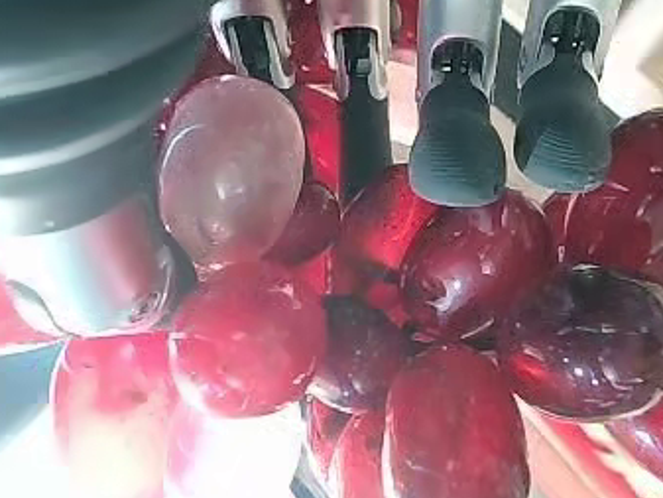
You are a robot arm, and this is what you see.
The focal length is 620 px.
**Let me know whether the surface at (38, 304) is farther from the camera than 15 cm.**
No.

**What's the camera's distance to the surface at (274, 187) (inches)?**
4.2 in.

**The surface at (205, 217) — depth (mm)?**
103 mm.

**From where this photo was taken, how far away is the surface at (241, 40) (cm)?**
13.6 cm.

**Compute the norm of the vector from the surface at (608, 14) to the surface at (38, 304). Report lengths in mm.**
105 mm.

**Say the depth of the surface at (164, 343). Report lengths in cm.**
10.8 cm.

